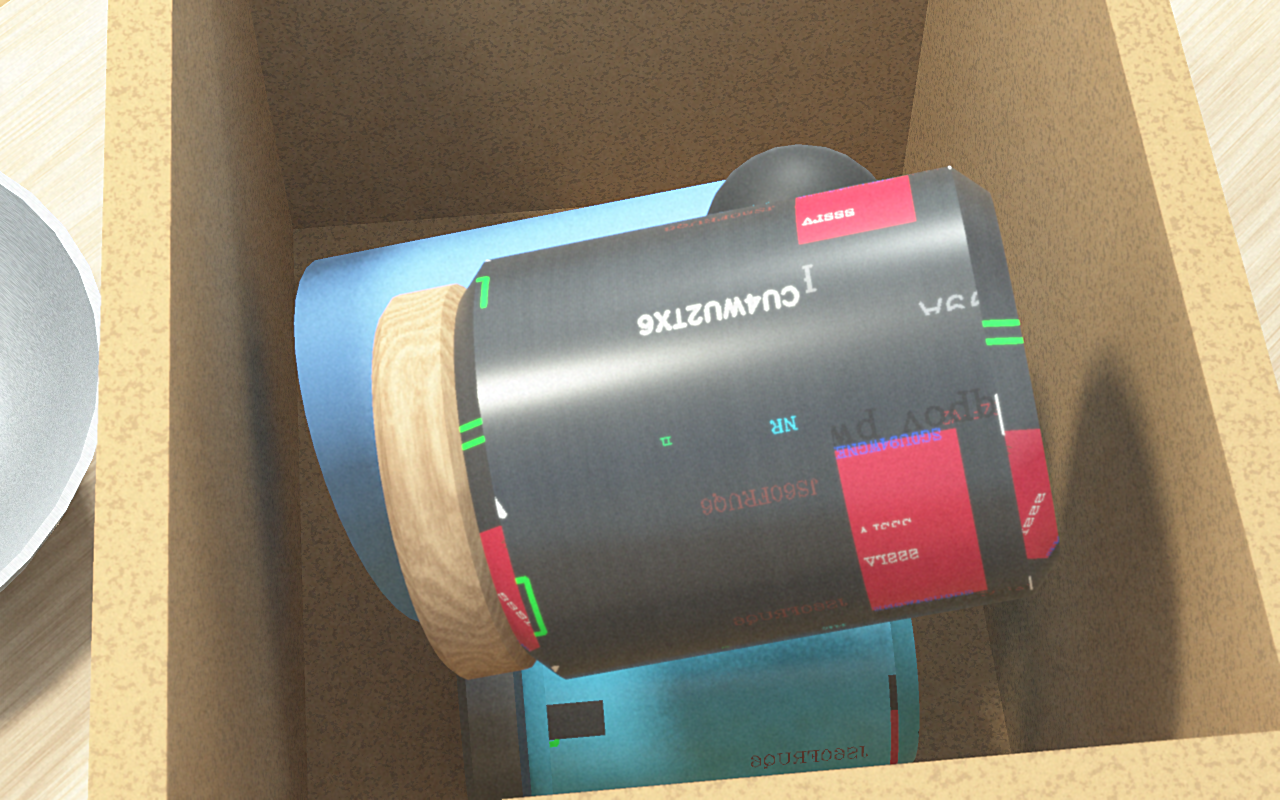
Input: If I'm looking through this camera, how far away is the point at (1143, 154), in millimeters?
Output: 451mm.
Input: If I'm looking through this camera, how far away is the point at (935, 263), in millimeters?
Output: 415mm.
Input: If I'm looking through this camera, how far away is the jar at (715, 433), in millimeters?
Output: 414mm.
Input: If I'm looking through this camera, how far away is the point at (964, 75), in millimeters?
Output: 611mm.
